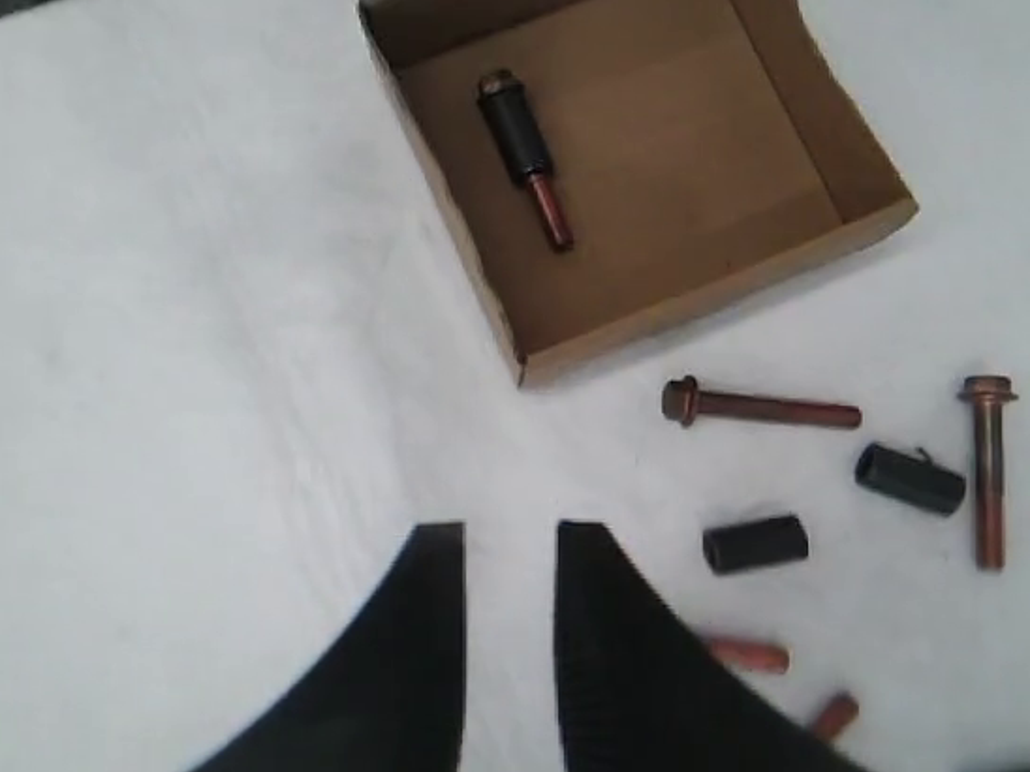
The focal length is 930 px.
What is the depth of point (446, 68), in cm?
37.8
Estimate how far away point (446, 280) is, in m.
0.365
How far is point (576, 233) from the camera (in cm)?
36.9
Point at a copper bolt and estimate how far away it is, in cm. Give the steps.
Position in the image: (989, 393)
Edge pixels: (989, 376), (989, 570)
Size in pixels = 570 - 376 = 194 px
Actual size ≈ 7.2 cm
Distance = focal length * actual size / size in pixels = 930 * 7.2 / 194 = 34.5 cm
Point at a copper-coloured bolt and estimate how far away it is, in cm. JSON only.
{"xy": [842, 710], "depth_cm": 33.6}
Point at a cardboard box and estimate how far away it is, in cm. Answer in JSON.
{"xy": [720, 168], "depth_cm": 37.5}
